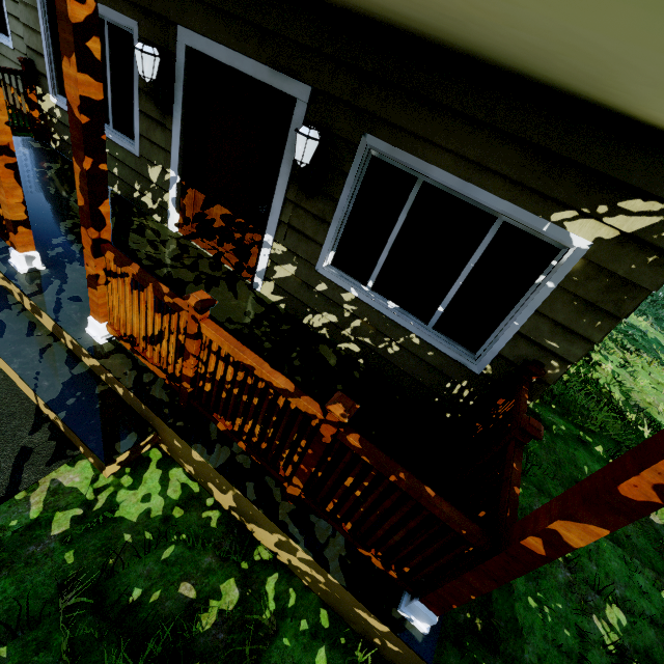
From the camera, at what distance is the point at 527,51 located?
5.36 feet

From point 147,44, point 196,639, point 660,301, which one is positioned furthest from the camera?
point 660,301

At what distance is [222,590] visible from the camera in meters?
2.20

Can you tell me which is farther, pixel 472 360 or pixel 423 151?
pixel 472 360

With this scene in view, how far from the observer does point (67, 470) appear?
243 cm

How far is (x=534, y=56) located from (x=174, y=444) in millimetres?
3313

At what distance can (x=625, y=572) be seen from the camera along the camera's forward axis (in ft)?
10.9

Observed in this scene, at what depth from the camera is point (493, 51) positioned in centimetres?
190

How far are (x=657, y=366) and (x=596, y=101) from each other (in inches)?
372

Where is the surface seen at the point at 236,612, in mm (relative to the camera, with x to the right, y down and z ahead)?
(-619, 1811, 2143)

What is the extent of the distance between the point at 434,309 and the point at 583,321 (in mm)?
1170

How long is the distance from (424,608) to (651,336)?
12524mm

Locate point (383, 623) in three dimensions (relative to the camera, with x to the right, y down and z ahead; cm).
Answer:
(31, 178, 203)

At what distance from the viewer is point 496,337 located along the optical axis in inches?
118

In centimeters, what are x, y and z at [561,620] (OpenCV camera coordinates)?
(192, 241, 277)

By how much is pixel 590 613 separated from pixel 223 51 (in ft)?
20.1

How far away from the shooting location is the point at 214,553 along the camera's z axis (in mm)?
2336

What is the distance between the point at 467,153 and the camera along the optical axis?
256 cm

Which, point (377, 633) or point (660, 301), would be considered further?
point (660, 301)

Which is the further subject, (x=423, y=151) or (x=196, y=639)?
(x=423, y=151)

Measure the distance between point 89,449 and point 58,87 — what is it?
18.0 feet

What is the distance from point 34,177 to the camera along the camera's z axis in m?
4.49

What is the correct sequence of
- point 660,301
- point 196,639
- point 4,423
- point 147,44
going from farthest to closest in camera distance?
point 660,301, point 147,44, point 4,423, point 196,639
